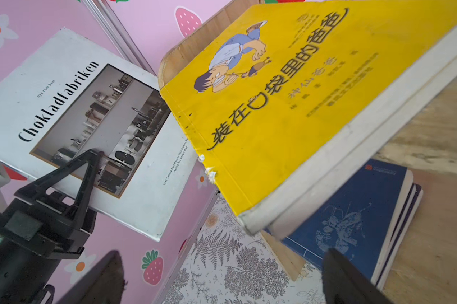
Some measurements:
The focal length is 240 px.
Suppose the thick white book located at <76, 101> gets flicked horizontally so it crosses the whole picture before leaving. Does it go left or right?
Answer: Right.
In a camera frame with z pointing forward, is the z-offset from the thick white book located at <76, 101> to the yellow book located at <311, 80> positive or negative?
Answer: Negative.
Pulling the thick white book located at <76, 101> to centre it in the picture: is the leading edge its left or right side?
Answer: Right.
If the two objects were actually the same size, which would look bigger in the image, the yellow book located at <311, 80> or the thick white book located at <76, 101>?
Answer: The yellow book.
